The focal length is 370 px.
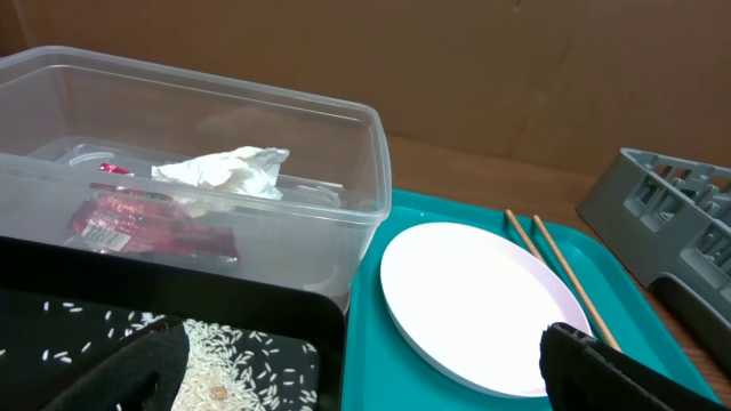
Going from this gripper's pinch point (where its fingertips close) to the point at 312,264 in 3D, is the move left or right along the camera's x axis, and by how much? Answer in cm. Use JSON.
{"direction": "left", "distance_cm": 3.9}

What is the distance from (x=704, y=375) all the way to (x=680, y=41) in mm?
473

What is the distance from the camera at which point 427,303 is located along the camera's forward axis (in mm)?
321

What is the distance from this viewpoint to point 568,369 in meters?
0.084

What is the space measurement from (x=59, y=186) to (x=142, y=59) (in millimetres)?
427

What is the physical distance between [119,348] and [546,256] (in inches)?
17.02

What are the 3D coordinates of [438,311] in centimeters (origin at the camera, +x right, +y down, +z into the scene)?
(6.1, 8.9, 31.6)

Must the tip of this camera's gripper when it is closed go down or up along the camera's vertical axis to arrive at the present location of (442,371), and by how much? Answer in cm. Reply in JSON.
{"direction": "down", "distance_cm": 8.5}

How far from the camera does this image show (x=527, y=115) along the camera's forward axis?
0.606m

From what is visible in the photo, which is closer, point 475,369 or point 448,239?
point 475,369

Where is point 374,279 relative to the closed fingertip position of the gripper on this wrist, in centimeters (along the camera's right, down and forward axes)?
(0.8, 3.2, 24.2)

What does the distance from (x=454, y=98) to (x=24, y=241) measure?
1.766 ft

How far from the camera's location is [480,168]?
1.949 ft

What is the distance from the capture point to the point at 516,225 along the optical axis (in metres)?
0.427

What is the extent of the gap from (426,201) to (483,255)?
0.095 metres

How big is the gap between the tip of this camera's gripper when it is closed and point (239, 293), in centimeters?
17.9

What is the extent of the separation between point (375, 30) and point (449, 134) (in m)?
0.204

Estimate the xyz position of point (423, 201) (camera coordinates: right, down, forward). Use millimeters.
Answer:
(67, -6, 440)

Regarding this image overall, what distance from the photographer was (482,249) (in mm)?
385

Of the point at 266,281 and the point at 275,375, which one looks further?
the point at 266,281

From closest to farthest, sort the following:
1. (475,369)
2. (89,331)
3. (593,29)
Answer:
(89,331)
(475,369)
(593,29)

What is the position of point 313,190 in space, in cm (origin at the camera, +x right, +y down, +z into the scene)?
(-6.0, -1.9, 41.8)

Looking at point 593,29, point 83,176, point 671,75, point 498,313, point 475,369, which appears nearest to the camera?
point 83,176

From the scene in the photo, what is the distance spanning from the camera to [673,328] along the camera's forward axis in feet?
1.249

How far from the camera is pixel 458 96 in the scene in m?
0.585

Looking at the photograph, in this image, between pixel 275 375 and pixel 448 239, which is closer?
pixel 275 375

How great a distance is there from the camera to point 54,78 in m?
0.340
